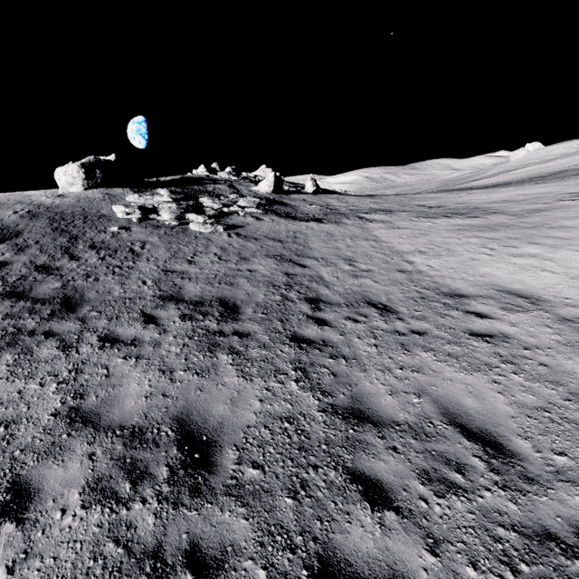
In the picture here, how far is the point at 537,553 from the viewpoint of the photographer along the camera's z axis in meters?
2.99

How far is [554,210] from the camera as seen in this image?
14.4 meters

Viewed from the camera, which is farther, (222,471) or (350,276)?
(350,276)

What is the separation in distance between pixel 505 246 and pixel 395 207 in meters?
12.1

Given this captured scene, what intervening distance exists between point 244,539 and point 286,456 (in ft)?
3.50

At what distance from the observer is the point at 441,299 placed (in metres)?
8.34

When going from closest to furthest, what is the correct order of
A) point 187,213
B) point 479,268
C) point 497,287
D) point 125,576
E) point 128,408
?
point 125,576 → point 128,408 → point 497,287 → point 479,268 → point 187,213

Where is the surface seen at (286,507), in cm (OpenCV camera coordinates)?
(-4, 253, 337)

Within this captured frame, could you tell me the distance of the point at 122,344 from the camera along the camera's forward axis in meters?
6.18

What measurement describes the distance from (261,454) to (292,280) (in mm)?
6341

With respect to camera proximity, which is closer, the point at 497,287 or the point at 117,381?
the point at 117,381

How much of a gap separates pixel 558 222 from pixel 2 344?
1990 cm

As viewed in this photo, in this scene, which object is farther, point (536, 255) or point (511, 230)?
point (511, 230)

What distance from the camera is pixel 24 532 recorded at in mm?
3068

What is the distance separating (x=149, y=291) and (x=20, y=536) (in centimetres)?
617

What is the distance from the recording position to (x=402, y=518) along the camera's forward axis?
3289 millimetres

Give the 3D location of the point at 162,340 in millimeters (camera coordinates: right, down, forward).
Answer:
(-2784, 1119, 6340)

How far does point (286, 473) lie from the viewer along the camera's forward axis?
3.75m

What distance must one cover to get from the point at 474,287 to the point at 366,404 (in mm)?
6358

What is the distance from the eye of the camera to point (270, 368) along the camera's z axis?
18.4 feet

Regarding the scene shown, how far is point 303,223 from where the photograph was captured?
17.8m

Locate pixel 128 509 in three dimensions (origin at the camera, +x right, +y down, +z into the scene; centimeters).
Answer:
(-183, 251, 330)

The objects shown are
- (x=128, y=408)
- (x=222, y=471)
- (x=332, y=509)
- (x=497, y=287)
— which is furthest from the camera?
(x=497, y=287)
